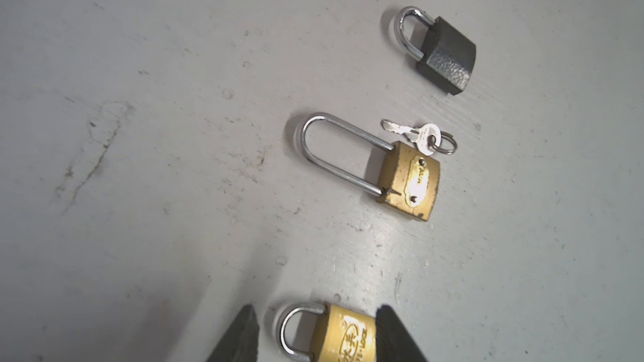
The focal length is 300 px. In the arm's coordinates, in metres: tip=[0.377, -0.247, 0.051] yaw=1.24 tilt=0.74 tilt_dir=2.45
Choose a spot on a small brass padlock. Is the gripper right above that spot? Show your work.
Small brass padlock: at (333, 343)
Spot straight below the gripper: (286, 298)
Offset right in the picture ≈ 0.017 m
Offset up in the picture ≈ -0.015 m
Picture right, in the arm's axes = (cos(yaw), sin(yaw)) = (cos(1.24), sin(1.24)) = (0.325, 0.946)
Picture up, in the arm's axes = (-sin(yaw), cos(yaw)) = (-0.946, 0.325)
Move = offset right × picture right + offset up × picture up = 0.017 × (0.325, 0.946) + (-0.015) × (-0.946, 0.325) = (0.020, 0.011) m
Goal = tip + move = (0.377, -0.247) + (0.020, 0.011) = (0.397, -0.236) m
Length of the move = √(0.020² + 0.011²) = 0.023 m
Lined up (within 0.02 m)? 0.023 ≥ 0.02, so no
